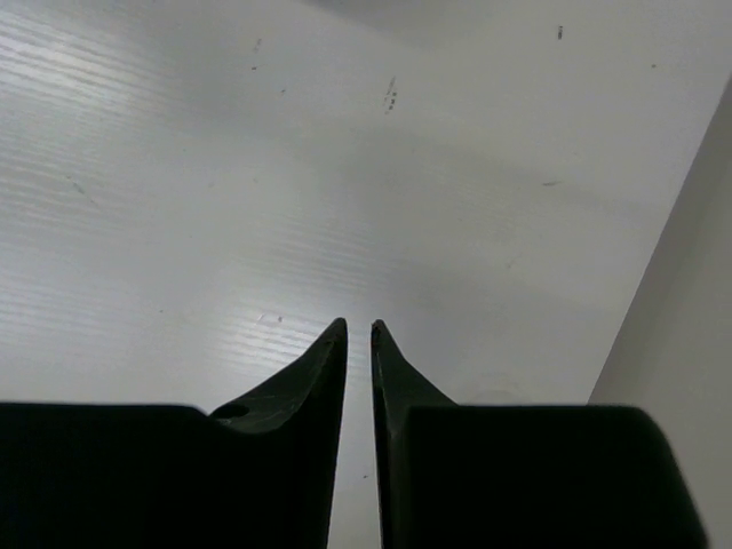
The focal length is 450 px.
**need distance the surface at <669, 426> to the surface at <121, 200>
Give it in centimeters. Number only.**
38

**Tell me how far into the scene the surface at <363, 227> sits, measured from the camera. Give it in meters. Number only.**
0.26

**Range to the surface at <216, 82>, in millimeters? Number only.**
212

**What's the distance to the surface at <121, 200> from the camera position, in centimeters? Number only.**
21

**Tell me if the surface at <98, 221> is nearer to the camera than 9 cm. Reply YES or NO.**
NO

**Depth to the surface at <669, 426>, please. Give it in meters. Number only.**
0.32

